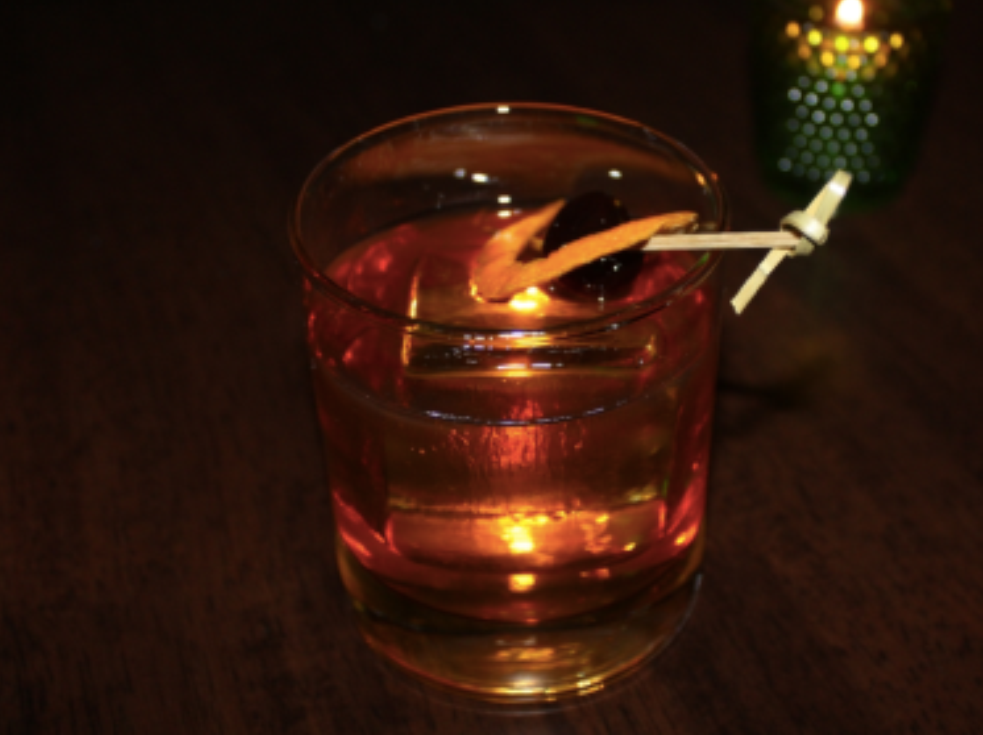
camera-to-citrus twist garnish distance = 0.374 m
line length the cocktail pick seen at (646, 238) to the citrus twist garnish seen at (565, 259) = 0.016 m
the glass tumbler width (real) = 0.077 m
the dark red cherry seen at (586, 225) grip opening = 0.018 m
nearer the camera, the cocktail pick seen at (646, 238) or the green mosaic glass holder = the cocktail pick
